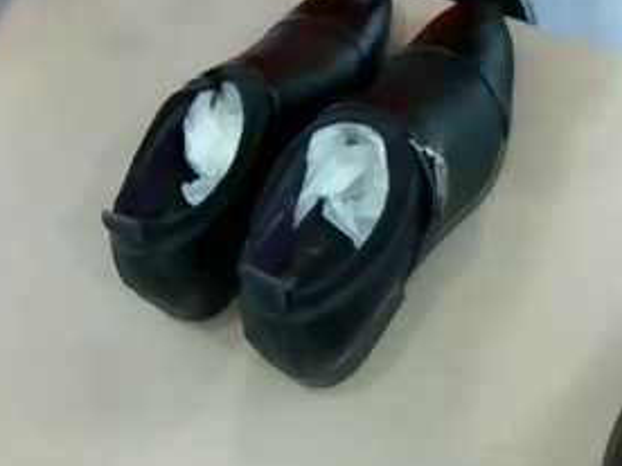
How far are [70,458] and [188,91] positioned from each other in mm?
231

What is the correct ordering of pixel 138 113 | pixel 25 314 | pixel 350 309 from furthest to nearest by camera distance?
1. pixel 138 113
2. pixel 25 314
3. pixel 350 309

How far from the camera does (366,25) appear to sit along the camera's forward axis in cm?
52.6

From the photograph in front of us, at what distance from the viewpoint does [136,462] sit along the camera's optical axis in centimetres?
45.3

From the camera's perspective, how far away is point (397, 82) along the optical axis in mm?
465

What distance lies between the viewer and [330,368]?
42.4 centimetres

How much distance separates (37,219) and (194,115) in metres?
0.157

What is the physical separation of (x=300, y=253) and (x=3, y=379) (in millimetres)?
232

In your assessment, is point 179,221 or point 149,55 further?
point 149,55

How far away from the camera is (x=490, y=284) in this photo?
46.0cm

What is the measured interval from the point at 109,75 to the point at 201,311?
23.5 cm

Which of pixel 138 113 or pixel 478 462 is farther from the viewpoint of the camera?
pixel 138 113

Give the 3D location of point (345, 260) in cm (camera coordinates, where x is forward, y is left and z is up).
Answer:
(39.5, -1.7, -1.3)

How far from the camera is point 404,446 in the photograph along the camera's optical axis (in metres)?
0.425

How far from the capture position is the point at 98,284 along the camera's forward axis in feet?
1.698

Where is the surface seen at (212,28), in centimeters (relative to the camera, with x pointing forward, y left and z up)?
(60.6, 7.4, 15.7)

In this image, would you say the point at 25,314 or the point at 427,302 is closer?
the point at 427,302

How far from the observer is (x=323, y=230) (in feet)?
1.403

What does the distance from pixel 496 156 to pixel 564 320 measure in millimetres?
108

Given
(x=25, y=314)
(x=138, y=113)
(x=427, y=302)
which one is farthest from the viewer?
(x=138, y=113)

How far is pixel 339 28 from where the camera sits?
1.709ft

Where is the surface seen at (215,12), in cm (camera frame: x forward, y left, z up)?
(61.4, 7.3, 17.1)

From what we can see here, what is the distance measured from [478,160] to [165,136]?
0.599ft
